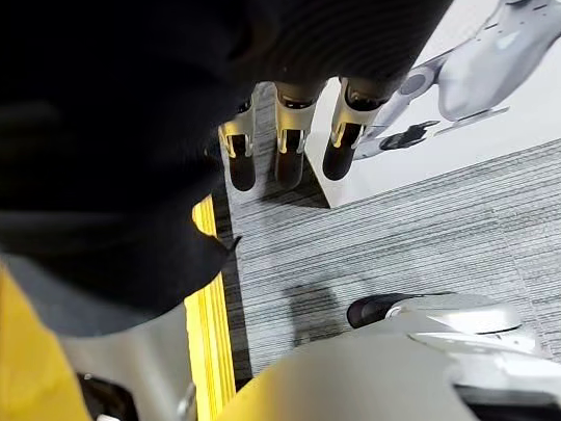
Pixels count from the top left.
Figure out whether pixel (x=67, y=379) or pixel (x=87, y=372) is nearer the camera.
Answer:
Pretty sure it's pixel (x=87, y=372).
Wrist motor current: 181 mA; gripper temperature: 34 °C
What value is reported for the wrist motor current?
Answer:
The wrist motor current is reported as 181 mA.
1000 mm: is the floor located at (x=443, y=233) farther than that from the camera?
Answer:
no
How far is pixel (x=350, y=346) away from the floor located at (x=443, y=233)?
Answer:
Close to 481 mm.
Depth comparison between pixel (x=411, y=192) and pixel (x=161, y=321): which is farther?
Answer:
Pixel (x=411, y=192) is more distant.
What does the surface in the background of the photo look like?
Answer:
It is a flat grey surface with a pattern of fine, streaky lines.
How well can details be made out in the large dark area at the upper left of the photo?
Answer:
It is so dark that very little detail can be made out.
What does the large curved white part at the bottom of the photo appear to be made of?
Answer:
Smooth, hard plastic
